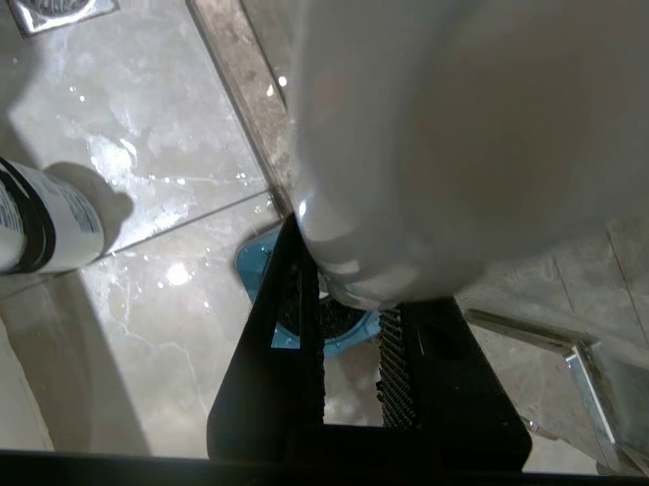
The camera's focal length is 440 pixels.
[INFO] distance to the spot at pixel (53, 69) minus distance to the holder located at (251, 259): 11.4 centimeters.
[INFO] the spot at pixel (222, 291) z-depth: 46.6 centimeters.
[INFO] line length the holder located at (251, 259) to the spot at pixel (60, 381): 27.5 centimeters.
